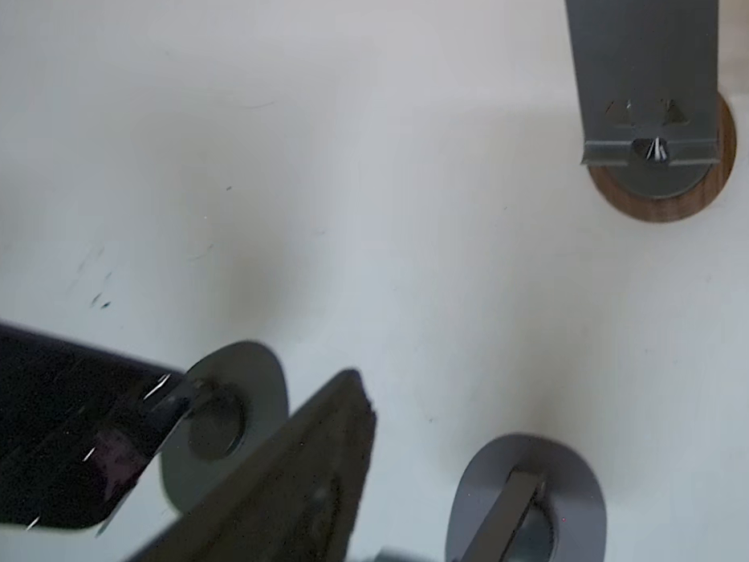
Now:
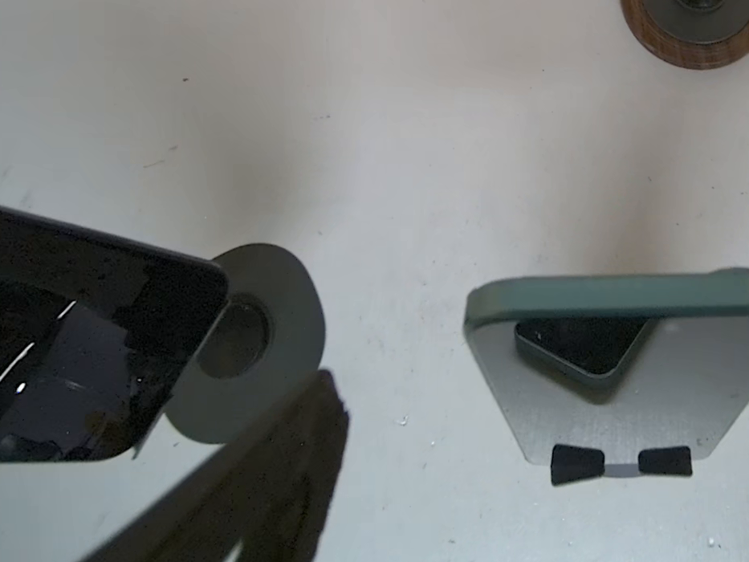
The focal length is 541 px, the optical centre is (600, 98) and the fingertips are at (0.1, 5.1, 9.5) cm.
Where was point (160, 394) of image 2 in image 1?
[133, 476]
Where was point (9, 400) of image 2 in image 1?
[3, 477]
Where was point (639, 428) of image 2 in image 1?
out of view
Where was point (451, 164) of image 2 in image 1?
[412, 290]
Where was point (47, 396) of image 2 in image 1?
[41, 470]
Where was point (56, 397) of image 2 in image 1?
[48, 472]
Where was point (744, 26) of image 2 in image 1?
[697, 182]
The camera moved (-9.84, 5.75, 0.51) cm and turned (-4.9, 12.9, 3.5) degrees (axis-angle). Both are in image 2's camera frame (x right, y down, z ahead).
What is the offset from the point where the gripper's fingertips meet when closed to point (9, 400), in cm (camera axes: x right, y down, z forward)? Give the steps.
In image 1: (3, 477)
Lens distortion: small
Corrected for the turn = (3, 477) rotated by (4.9, -12.9, -3.5) degrees = (-263, 573)
Parallax in x = -263 - 9 = -272 px
Pixels from centre = -263 - 600 = -863 px
Depth = (focal length * move right - pixels from centre * move ahead) / parallax = (541 * (-9.84) - (-863) * 0.51) / (-272) = (-5323.44 - (-440.13)) / (-272) = -4883.31 / (-272) = 18.0 cm
Right of the camera ≈ -19.8 cm
Down from the camera ≈ 9.4 cm
From the fingertips = (right, down, depth) - fingertips = (-19.8, 9.4, 18.0) - (0.1, 5.1, 9.5) = (-19.9, 4.3, 8.5) cm
Would the fingertips close on that exact spot? no
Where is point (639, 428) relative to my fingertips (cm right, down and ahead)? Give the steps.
In image 1: out of view, so can't triangulate
Depth ≈ 17.6 cm
Right of the camera ≈ 1.2 cm
Down from the camera ≈ 10.0 cm
From the fingertips = (right, down, depth) - fingertips = (1.2, 10.0, 17.6) - (0.1, 5.1, 9.5) = (1.1, 4.9, 8.1) cm
Would the fingertips close on that exact spot? no
